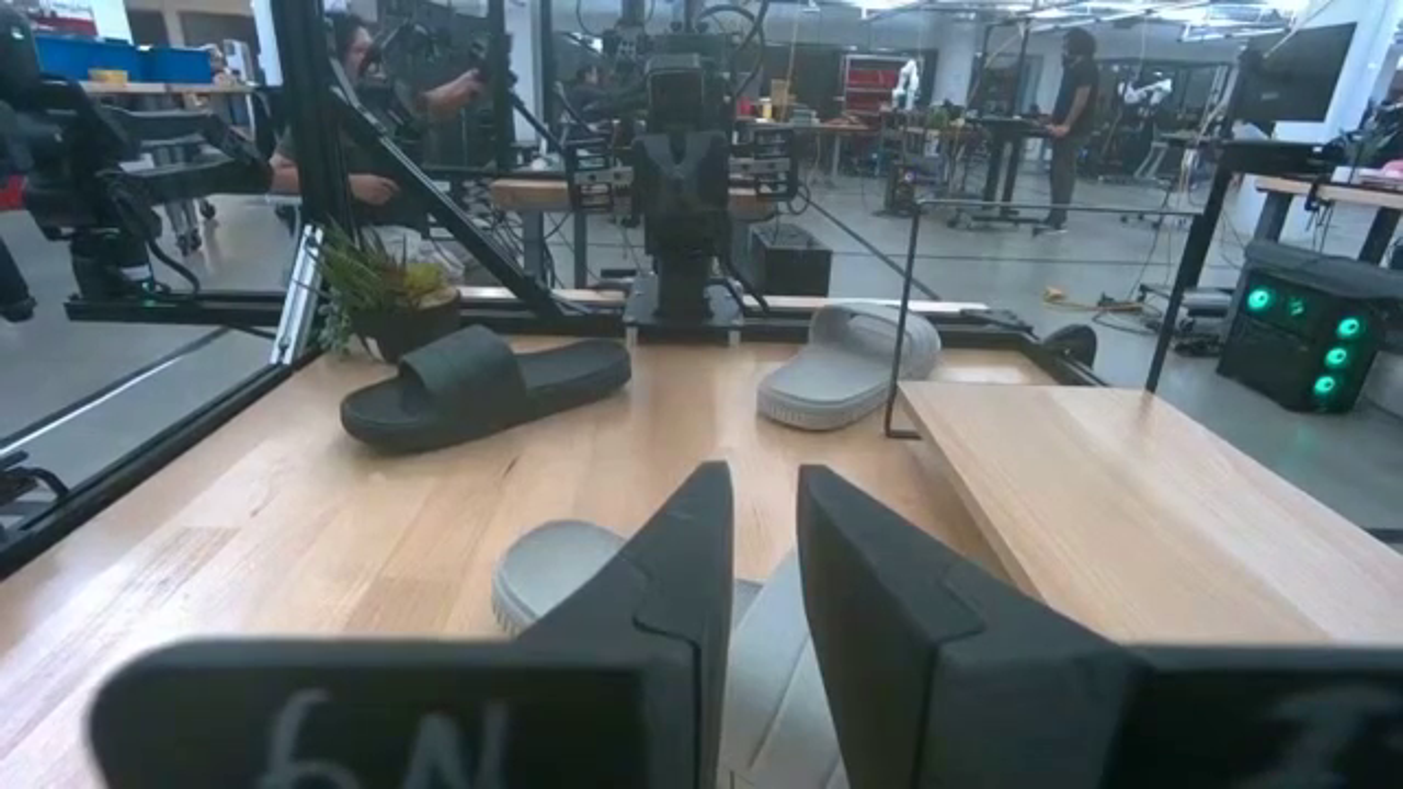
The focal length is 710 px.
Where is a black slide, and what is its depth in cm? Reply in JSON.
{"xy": [470, 391], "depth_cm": 50.6}
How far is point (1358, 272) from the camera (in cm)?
281.5
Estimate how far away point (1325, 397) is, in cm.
282.0
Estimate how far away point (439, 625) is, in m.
0.338
